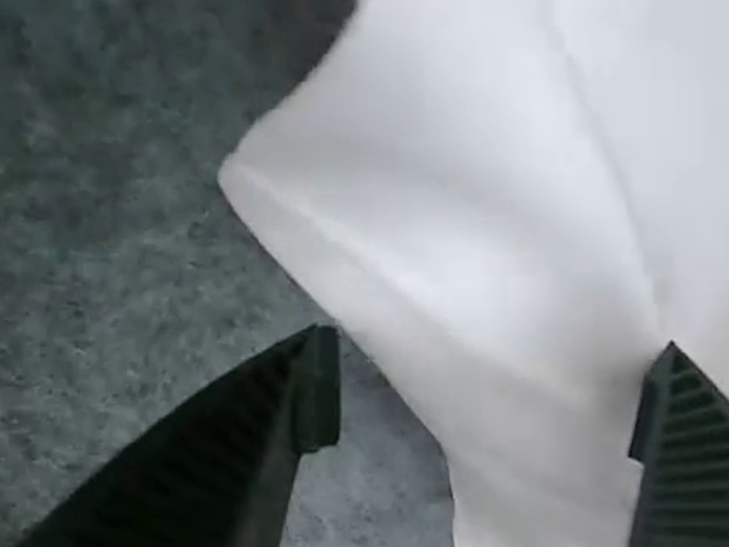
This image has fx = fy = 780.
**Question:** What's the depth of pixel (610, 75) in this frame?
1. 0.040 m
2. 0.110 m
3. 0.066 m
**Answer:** 2

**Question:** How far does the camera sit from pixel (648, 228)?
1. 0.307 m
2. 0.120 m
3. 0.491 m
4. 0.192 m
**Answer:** 2

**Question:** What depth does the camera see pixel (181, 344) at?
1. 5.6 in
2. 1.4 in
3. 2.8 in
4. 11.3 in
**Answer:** 1

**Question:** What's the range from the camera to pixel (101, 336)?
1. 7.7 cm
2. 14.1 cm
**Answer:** 2

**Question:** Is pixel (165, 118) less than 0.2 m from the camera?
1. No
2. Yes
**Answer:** 2

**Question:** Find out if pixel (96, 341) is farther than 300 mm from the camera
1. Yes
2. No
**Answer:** 2

